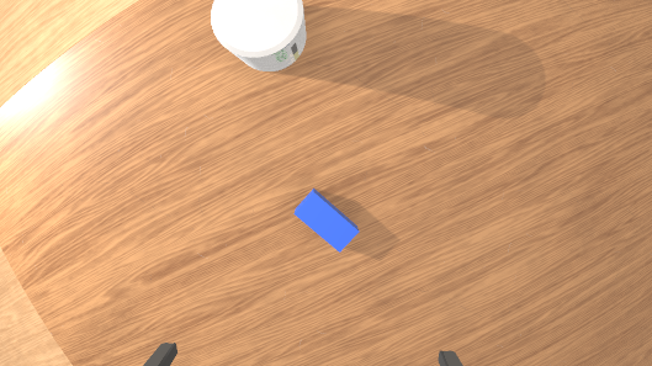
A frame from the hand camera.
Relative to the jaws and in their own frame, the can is two inches left, six inches up and eight inches forward.
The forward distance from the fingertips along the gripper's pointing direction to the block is eleven inches.
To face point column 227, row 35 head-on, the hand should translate three inches left and six inches up.
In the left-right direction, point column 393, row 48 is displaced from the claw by three inches right.
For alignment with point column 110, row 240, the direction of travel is left.
